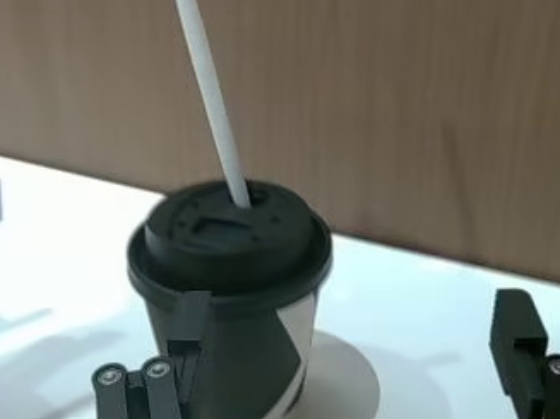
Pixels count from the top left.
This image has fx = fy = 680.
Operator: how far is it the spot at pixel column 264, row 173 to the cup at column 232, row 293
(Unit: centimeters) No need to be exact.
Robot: 23 cm
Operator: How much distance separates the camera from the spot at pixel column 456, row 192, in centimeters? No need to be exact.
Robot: 42 cm
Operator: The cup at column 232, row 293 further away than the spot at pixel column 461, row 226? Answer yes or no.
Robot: no
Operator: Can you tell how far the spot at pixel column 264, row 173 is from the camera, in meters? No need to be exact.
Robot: 0.49 m
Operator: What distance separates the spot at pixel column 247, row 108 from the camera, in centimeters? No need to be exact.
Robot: 47 cm
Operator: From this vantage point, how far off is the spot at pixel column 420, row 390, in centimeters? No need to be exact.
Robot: 37 cm
